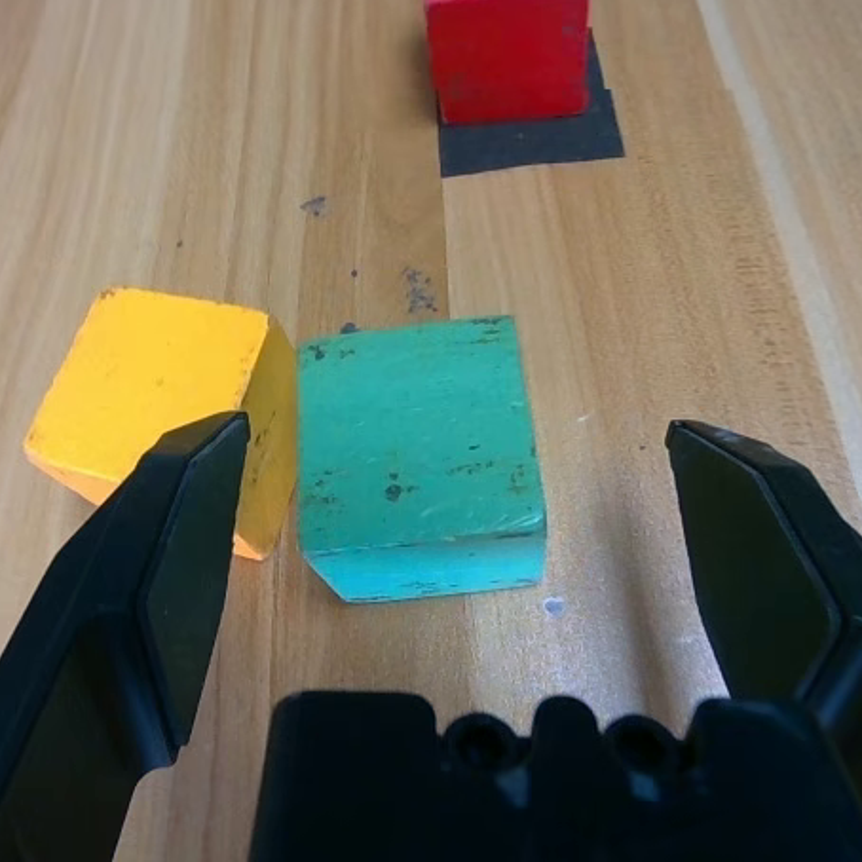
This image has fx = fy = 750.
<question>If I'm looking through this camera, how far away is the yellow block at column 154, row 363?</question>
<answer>I'd estimate 0.144 meters.</answer>
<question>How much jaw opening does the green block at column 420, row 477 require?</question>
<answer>The green block at column 420, row 477: about 0.040 meters.</answer>
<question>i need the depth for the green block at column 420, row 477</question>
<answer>The depth is 0.126 meters.</answer>
